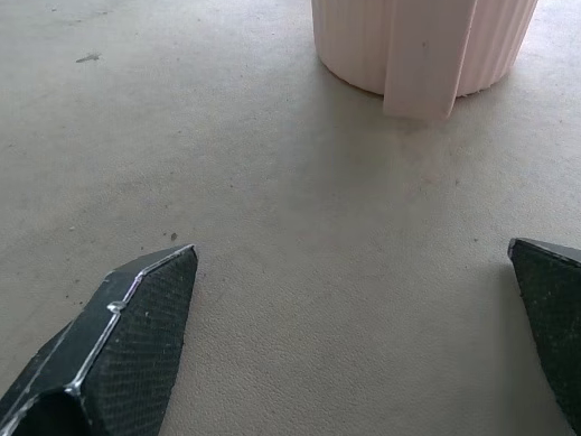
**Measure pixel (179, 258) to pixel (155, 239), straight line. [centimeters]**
Estimated: 2 centimeters.

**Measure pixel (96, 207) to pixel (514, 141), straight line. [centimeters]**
Estimated: 12 centimeters.

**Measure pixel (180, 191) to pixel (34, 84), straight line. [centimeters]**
Estimated: 8 centimeters.

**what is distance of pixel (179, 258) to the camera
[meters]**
Roughly 0.09 meters from the viewpoint.

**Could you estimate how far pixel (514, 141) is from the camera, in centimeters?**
13 centimeters, roughly.

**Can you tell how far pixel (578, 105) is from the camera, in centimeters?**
Roughly 14 centimeters.

